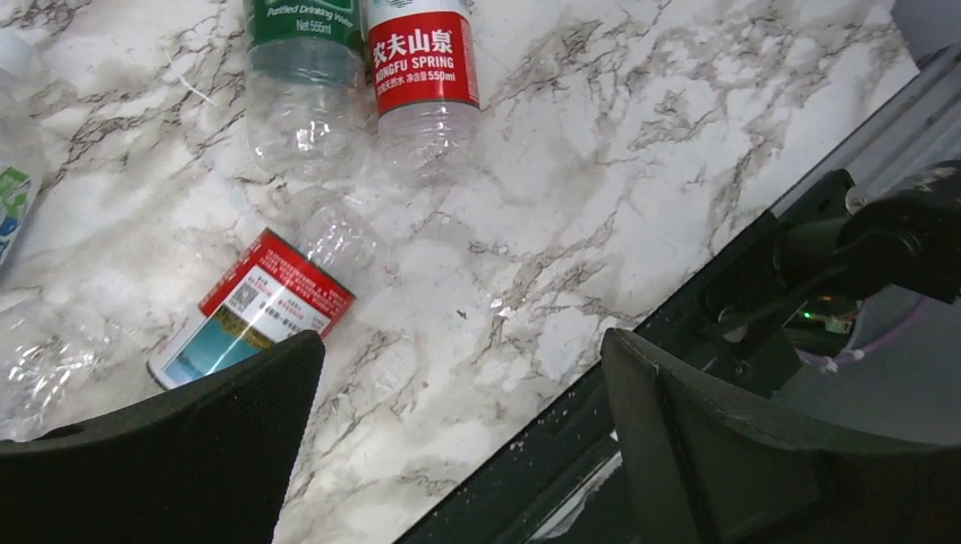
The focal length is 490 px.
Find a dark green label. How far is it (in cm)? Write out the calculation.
Position in the image: (315, 23)
Edges: (247, 27), (360, 27)
Span in pixels = 360 - 247 = 113 px
True span ~ 5.9 cm
Distance from the camera = focal length * true span / span in pixels = 490 * 5.9 / 113 = 25.6 cm
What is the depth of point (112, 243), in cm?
27.8
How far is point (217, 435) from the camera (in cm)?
9.1
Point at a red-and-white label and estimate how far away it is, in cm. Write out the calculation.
Position in the image: (418, 36)
Edges: (372, 57), (472, 49)
Span in pixels = sqrt((472 - 372)**2 + (57 - 49)**2) = 100 px
True span ~ 5.8 cm
Distance from the camera = focal length * true span / span in pixels = 490 * 5.8 / 100 = 28.4 cm
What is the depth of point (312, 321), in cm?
25.7
